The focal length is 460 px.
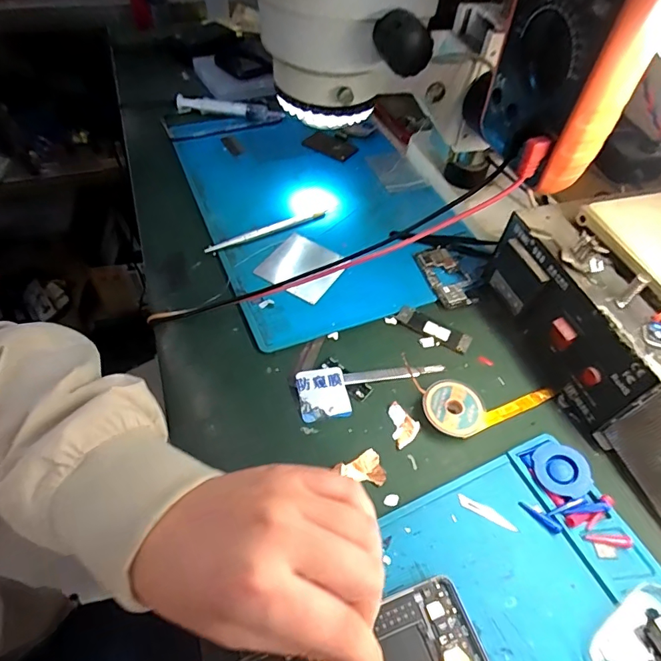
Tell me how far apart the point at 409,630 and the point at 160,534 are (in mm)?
148

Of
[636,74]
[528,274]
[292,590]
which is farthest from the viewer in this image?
[528,274]

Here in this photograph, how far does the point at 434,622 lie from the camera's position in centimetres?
25.5

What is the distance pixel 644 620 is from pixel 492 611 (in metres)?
0.085

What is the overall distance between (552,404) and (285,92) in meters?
0.322

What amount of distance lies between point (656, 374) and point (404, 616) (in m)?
0.206

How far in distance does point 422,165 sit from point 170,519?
1.488 ft

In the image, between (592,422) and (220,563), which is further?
(592,422)

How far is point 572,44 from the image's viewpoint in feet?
0.773

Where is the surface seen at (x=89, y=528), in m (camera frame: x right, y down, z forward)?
(-0.123, 0.101, 0.233)

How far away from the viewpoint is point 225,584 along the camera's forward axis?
18.9 centimetres

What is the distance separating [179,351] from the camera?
0.364 meters

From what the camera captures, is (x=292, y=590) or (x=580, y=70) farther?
(x=580, y=70)

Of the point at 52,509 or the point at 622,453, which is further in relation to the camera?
the point at 622,453

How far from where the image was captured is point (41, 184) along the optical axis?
0.862 metres

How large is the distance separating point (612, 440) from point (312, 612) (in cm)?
25.3

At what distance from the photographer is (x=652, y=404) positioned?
0.958ft

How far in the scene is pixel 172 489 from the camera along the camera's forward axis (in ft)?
0.773

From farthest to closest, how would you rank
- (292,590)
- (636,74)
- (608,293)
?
1. (608,293)
2. (636,74)
3. (292,590)

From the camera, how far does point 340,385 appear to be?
1.149 ft

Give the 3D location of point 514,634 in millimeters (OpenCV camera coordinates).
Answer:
(104, 172, 259)

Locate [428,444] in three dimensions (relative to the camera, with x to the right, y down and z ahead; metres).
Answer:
(0.070, 0.082, 0.329)

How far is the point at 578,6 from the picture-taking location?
0.226 metres
